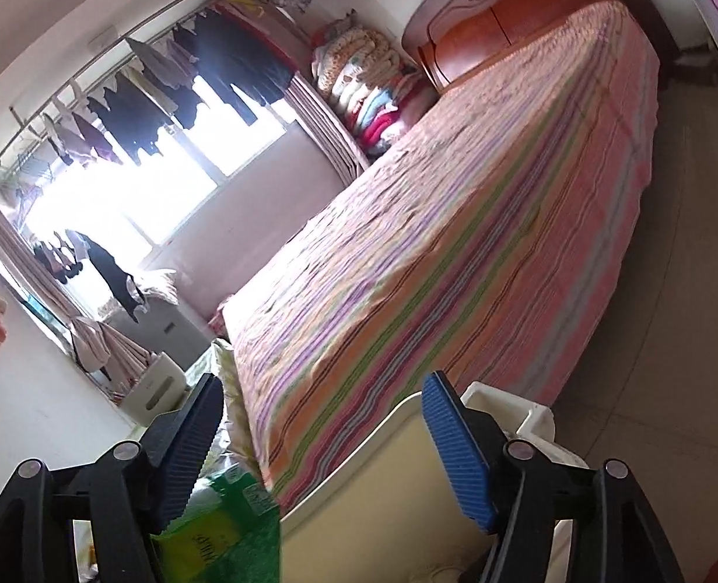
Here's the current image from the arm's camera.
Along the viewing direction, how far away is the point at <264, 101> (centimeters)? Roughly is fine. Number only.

233

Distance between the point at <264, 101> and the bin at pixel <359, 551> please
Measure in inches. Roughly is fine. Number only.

107

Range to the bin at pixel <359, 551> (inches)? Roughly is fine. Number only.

9

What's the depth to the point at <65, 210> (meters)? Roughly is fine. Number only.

2.07

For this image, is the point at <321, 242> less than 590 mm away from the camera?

No.

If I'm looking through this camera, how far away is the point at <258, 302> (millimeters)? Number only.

1049

